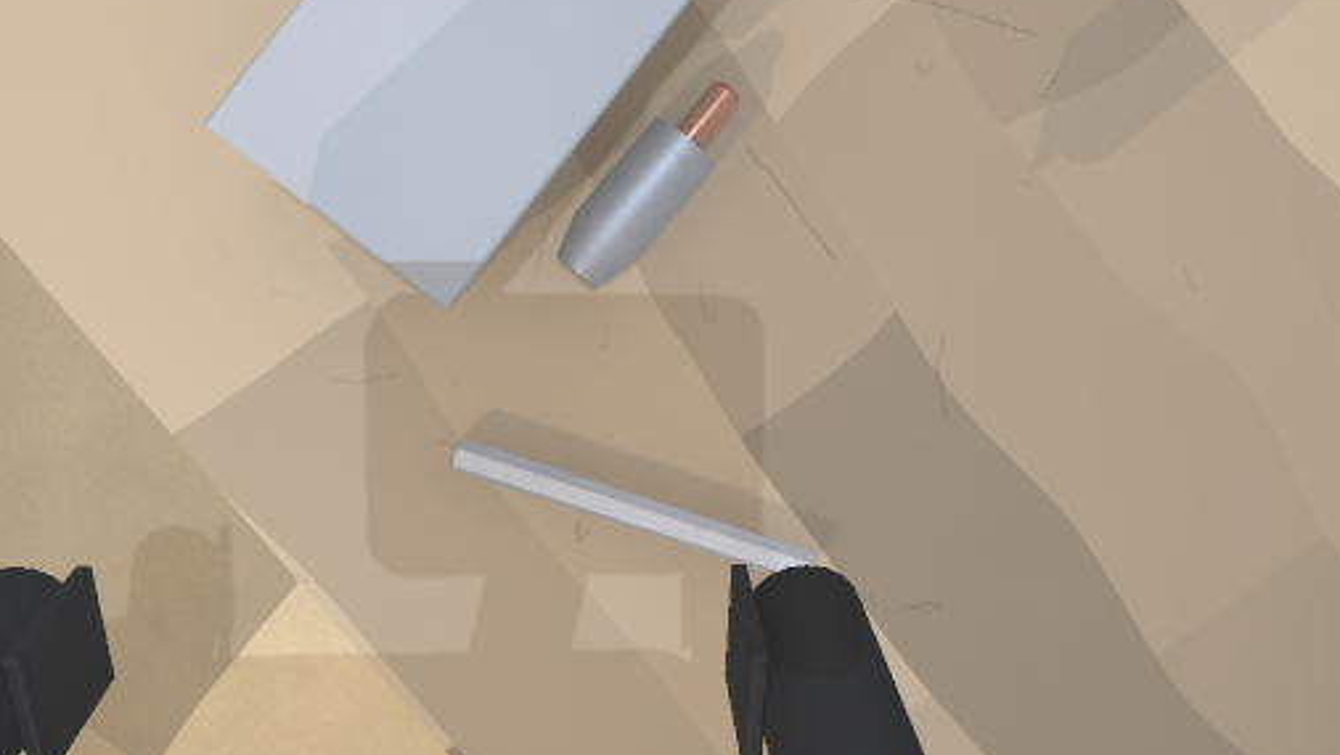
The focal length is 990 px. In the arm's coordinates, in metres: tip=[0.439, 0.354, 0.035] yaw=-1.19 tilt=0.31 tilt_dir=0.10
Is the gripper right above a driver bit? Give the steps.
Driver bit: pixel (626, 509)
Spot straight below the gripper: (443, 507)
Offset right in the image ~ 0.029 m
Offset up in the image ~ 0.000 m
Image right, in the arm's axes = (cos(yaw), sin(yaw)) = (cos(-1.19), sin(-1.19)) = (0.372, -0.928)
Image up, in the arm's axes = (-sin(yaw), cos(yaw)) = (0.928, 0.372)
Move = offset right * image right + offset up * image up = 0.029 * (0.372, -0.928) + 0.000 * (0.928, 0.372) = (0.011, -0.027) m
Goal = tip + move = (0.439, 0.354) + (0.011, -0.027) = (0.450, 0.327) m
Length of the move = sqrt(0.011**2 + (-0.027)**2) = 0.029 m
Lined up (within 0.02 m)? 0.029 >= 0.02, so no
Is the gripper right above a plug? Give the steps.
Plug: pixel (644, 189)
Spot straight below the gripper: (443, 507)
Offset right in the image ~ 0.031 m
Offset up in the image ~ 0.050 m
Image right, in the arm's axes = (cos(yaw), sin(yaw)) = (cos(-1.19), sin(-1.19)) = (0.372, -0.928)
Image up, in the arm's axes = (-sin(yaw), cos(yaw)) = (0.928, 0.372)
Move = offset right * image right + offset up * image up = 0.031 * (0.372, -0.928) + 0.050 * (0.928, 0.372) = (0.058, -0.010) m
Goal = tip + move = (0.439, 0.354) + (0.058, -0.010) = (0.497, 0.344) m
Length of the move = sqrt(0.058**2 + (-0.010)**2) = 0.059 m
Lined up (within 0.02 m)? 0.059 >= 0.02, so no
